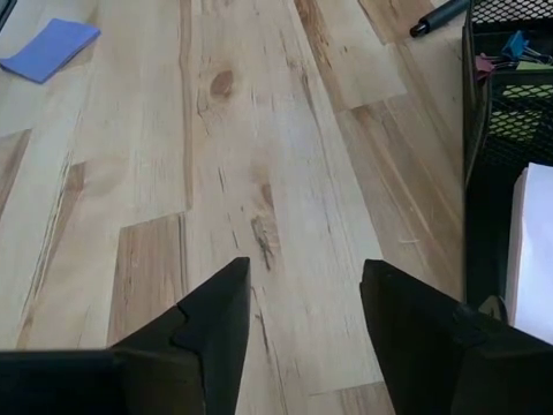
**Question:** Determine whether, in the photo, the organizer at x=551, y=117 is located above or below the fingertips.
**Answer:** above

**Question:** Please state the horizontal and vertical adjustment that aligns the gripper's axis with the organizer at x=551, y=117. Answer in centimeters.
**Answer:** right by 9.1 centimetres, up by 3.9 centimetres

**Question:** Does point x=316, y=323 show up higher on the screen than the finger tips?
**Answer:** no

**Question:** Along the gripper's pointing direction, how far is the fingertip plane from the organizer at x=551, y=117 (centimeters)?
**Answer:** approx. 4.5 centimetres

